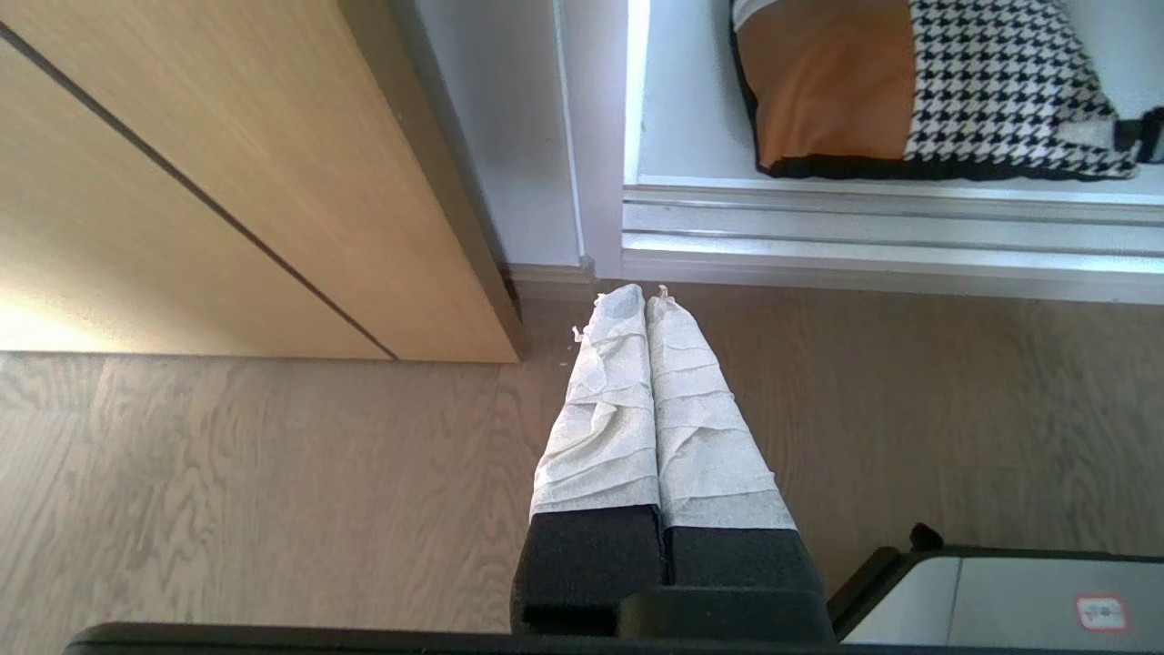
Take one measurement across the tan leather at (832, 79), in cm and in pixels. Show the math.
Physical size ~ 17.9 cm
Edge pixels: (749, 85), (914, 74)
Size in pixels = sqrt((914 - 749)**2 + (85 - 74)**2) = 165 px
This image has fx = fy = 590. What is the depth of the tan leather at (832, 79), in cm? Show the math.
Depth = focal length * physical size / size in pixels = 590 * 17.9 / 165 = 64.0 cm
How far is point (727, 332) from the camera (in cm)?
77.2
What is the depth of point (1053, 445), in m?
0.715
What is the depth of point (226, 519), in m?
0.697
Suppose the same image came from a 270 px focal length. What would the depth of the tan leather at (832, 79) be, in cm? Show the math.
Depth = focal length * physical size / size in pixels = 270 * 17.9 / 165 = 29.3 cm
